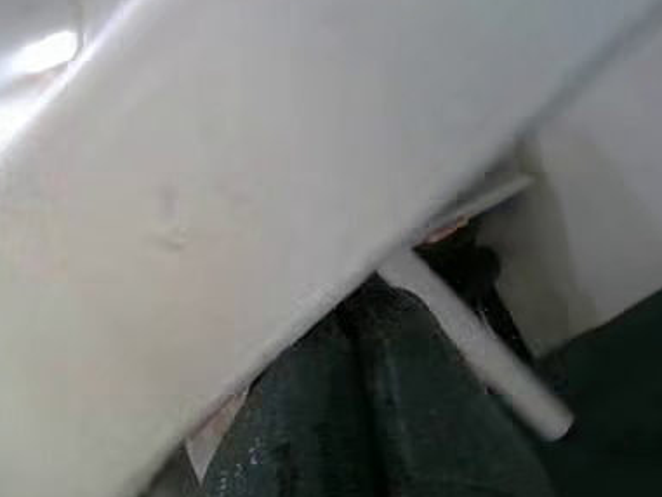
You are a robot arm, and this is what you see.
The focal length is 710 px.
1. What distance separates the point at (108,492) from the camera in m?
about 0.082 m
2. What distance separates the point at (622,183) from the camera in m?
about 0.876 m
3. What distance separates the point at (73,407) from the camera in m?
about 0.083 m
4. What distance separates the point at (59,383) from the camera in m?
about 0.083 m
